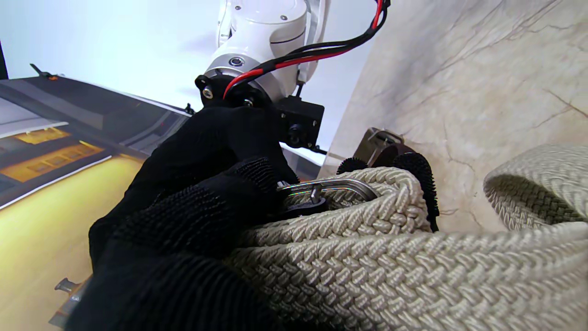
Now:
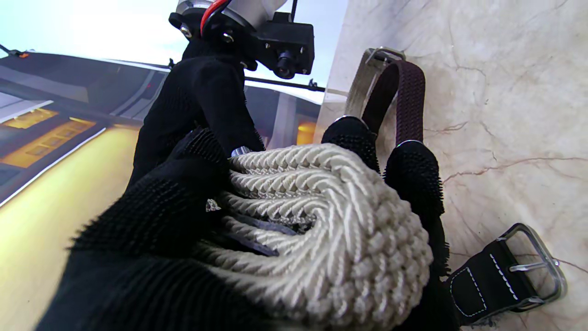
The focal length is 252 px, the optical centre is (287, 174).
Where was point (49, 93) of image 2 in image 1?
[67, 115]
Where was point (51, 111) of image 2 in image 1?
[64, 132]
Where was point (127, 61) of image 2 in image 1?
[147, 99]
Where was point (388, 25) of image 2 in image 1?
[391, 110]
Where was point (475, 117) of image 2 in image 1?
[465, 207]
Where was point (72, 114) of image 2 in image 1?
[83, 138]
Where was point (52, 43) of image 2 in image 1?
[82, 72]
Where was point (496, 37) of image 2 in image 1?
[484, 140]
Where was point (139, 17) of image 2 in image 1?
[169, 65]
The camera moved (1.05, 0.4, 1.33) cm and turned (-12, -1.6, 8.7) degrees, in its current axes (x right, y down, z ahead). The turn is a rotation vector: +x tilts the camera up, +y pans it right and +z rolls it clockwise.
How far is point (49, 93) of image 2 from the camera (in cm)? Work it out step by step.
In image 1: (67, 115)
Lens distortion: small
With the camera's turn undone = (67, 115) rotated by (12, 1.6, -8.7) degrees = (56, 94)
Shift in x = 56 - 49 = 7 px, too small to triangulate
Depth by eye: about 76.8 cm
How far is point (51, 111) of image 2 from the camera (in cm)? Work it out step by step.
In image 1: (64, 132)
Lens distortion: small
With the camera's turn undone = (64, 132) rotated by (12, 1.6, -8.7) degrees = (59, 112)
Shift in x = 59 - 51 = 8 px, too small to triangulate
Depth by eye: about 70.3 cm
